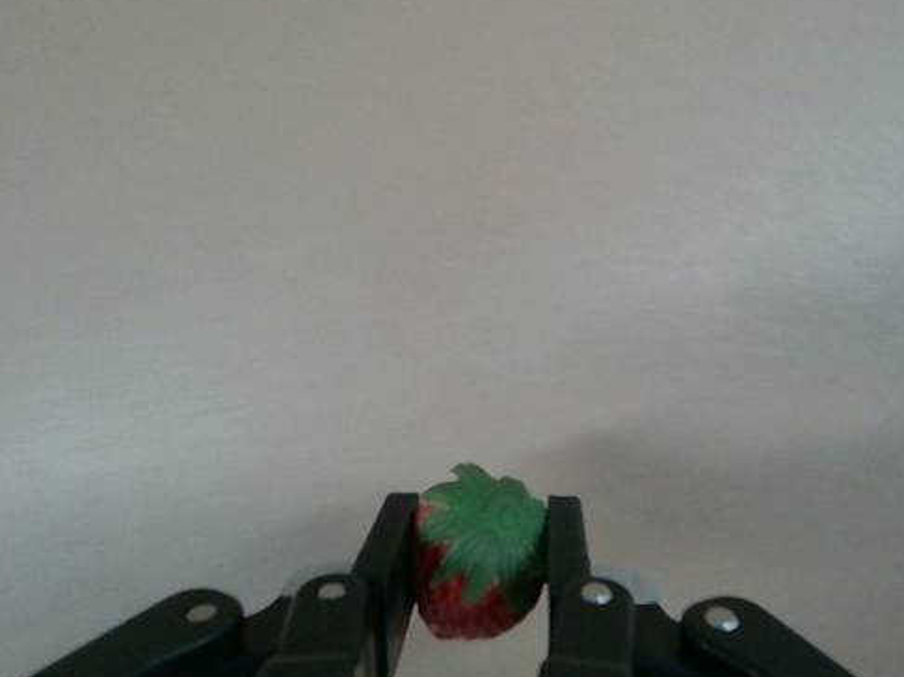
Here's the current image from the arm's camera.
The strawberry has a depth from the camera of 14 cm.
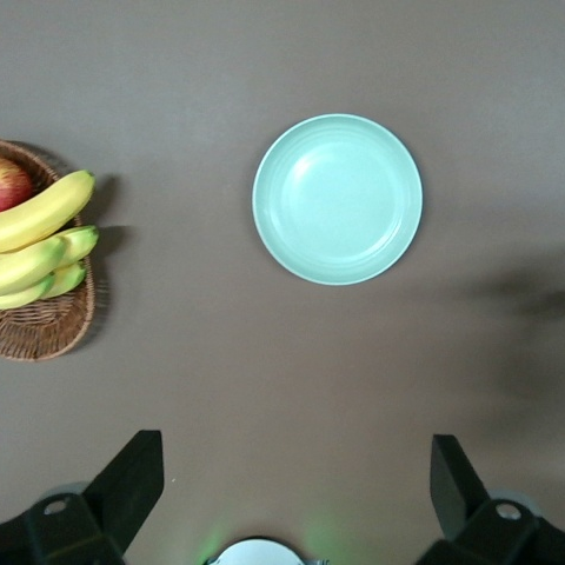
The wicker basket has a depth from the camera of 60 cm.
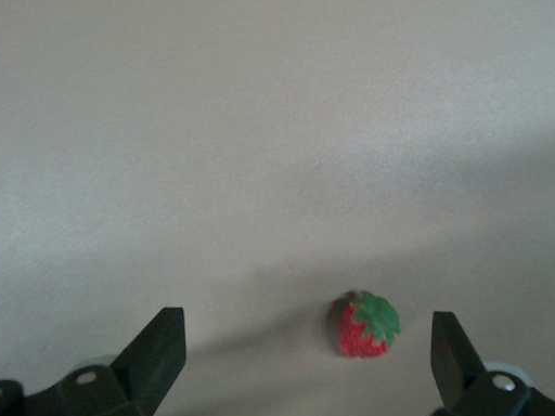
The strawberry has a depth from the camera of 21 cm.
